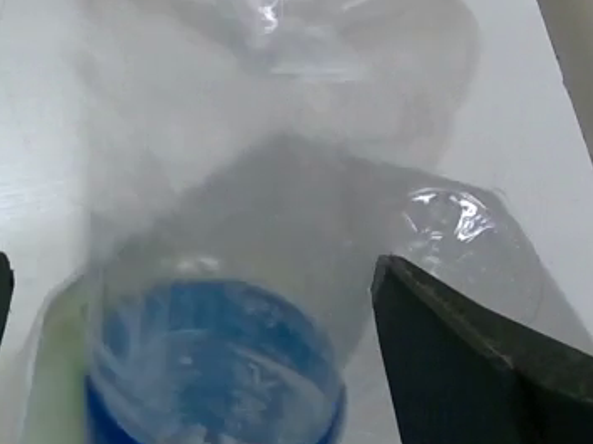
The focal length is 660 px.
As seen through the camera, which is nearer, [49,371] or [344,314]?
[49,371]

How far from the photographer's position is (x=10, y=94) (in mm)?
430

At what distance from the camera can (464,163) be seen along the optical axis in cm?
62.8

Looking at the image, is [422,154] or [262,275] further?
[422,154]

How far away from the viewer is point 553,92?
71.0 cm

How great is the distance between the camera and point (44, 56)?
44.6 cm

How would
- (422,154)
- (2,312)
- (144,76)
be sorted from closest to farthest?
(2,312), (144,76), (422,154)

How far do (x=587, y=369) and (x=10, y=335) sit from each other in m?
0.389

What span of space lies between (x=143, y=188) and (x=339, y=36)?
232 mm

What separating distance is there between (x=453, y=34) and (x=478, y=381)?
606mm

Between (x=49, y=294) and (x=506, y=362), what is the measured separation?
1.257 feet

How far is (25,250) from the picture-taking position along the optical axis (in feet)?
1.373

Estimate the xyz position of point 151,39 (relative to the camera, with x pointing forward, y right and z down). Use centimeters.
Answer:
(49.0, -11.1, -14.0)

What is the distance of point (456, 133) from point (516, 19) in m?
0.168

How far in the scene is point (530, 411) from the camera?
3.18 inches

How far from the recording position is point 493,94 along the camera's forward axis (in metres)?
0.664

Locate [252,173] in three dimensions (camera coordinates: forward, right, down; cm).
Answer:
(51.5, -3.6, -3.8)

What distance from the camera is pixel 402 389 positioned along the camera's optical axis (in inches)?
5.20

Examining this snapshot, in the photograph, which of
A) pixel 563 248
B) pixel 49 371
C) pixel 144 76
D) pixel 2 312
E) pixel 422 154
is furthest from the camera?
pixel 563 248

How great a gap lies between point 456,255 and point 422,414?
1.627 feet

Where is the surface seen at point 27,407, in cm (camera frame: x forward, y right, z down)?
(40.1, -16.9, 11.8)

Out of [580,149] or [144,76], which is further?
[580,149]

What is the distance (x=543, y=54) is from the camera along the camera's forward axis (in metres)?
0.715
